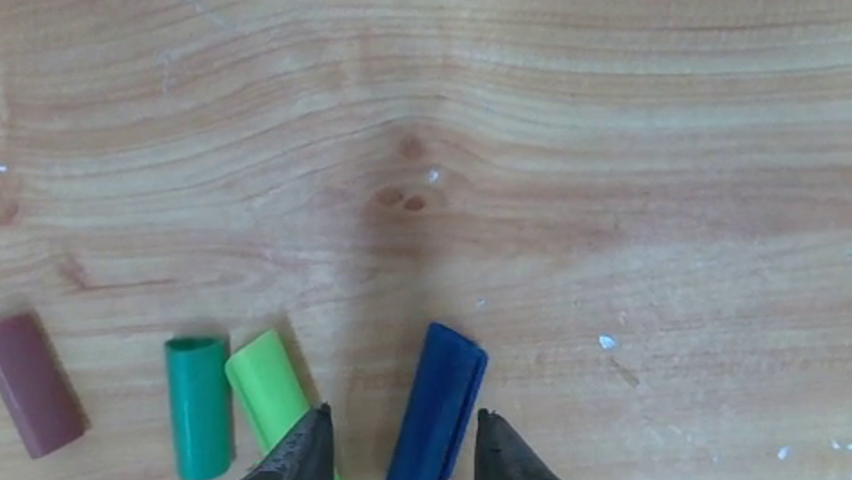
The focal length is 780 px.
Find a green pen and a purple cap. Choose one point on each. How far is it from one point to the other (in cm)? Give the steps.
Green pen: pixel (258, 371), depth ≈ 16.0 cm
Purple cap: pixel (11, 341), depth ≈ 16.5 cm
Difference in the image plane ≈ 5.4 cm
Depth difference = 16.5 - 16.0 = 0.5 cm
Distance = sqrt(difference in the image plane^2 + depth difference^2) = sqrt(5.4^2 + 0.5^2) = 5.4 cm
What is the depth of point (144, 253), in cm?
16.7
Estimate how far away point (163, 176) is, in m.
0.163
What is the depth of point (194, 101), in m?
0.159
